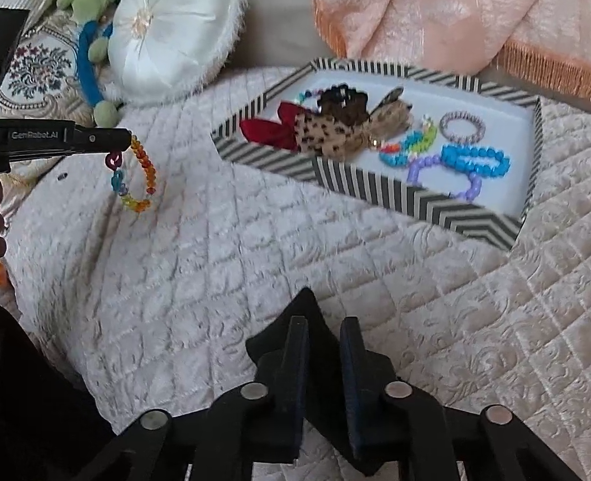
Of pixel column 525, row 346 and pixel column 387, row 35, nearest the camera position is pixel column 525, row 346.
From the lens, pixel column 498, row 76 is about 366 mm away.
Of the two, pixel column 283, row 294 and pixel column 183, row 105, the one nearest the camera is pixel column 283, row 294.
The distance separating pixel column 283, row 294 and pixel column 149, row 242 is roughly 164 mm.
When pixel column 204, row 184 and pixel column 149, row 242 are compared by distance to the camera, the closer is pixel column 149, row 242.
